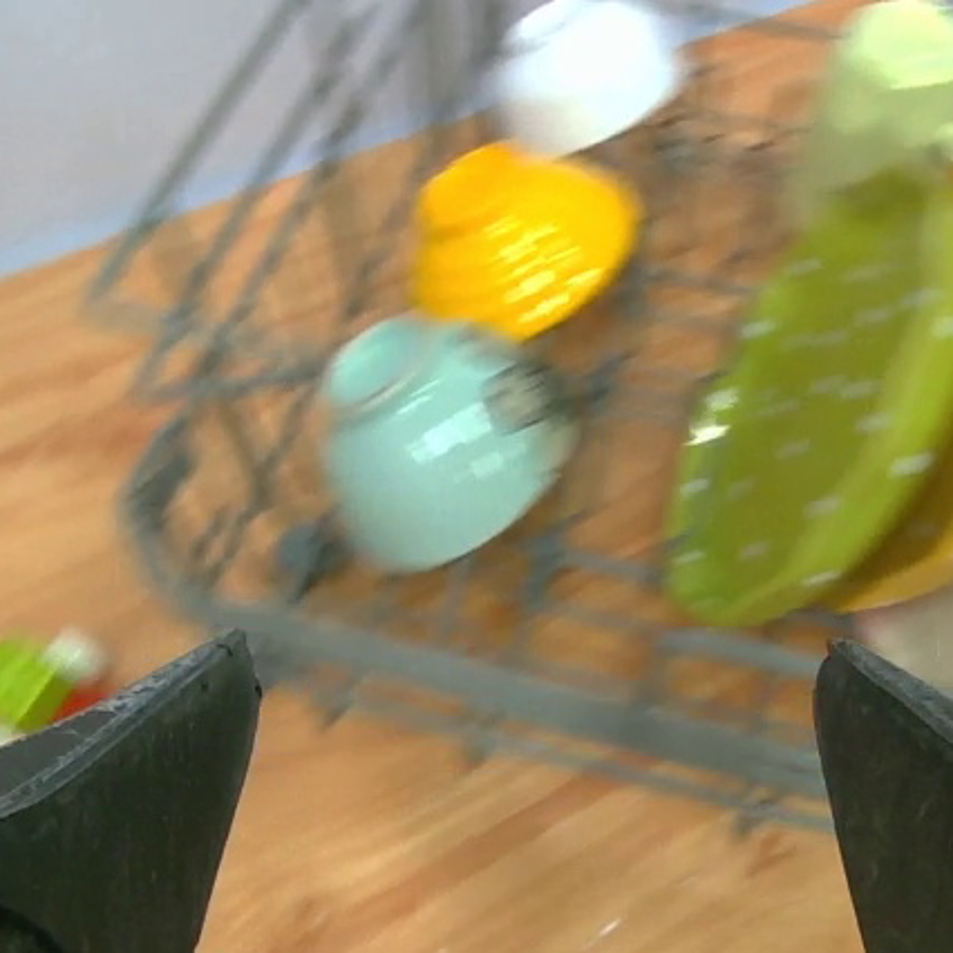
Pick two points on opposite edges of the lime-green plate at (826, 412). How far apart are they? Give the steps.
True size ≈ 17.5 cm
Edges: (713, 623), (951, 183)
Size in the image = √((951 - 713)² + (623 - 183)²) = 500 px
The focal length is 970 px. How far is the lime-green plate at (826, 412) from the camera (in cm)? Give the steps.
Depth = focal length × true size / size in the image = 970 × 17.5 / 500 = 34.0 cm
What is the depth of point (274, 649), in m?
0.300
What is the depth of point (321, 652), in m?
0.295
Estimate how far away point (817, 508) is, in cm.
32.2
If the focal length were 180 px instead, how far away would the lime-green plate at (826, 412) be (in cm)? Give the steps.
Depth = focal length × true size / size in the image = 180 × 17.5 / 500 = 6.3 cm
